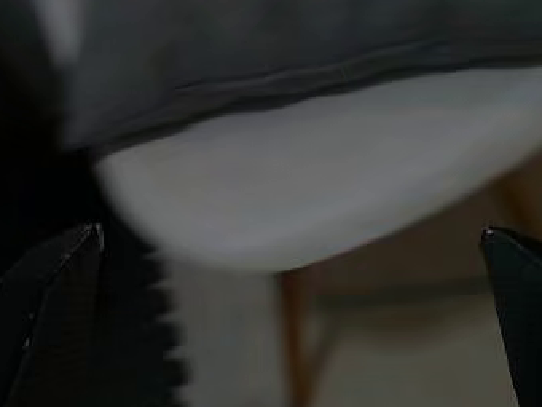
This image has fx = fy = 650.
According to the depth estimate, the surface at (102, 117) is 44.4 centimetres from the camera.
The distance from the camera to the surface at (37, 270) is 8.6 centimetres.
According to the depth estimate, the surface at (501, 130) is 39.2 centimetres from the camera.
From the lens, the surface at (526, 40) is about 39.2 centimetres away.
